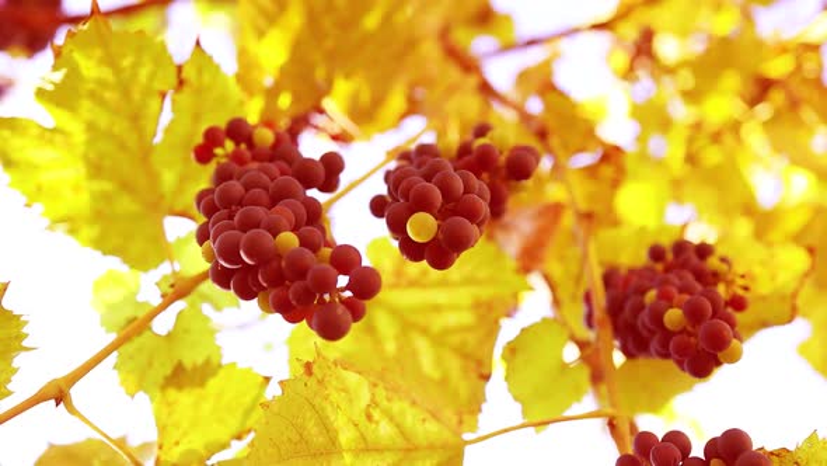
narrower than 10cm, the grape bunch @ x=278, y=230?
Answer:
yes
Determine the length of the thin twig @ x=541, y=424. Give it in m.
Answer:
0.069m
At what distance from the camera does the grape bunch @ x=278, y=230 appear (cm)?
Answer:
48.7cm
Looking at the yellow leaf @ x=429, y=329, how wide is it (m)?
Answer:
0.130m
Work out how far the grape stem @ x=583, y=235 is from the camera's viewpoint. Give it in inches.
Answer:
26.6in
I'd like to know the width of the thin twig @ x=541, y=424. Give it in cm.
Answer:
0.3cm
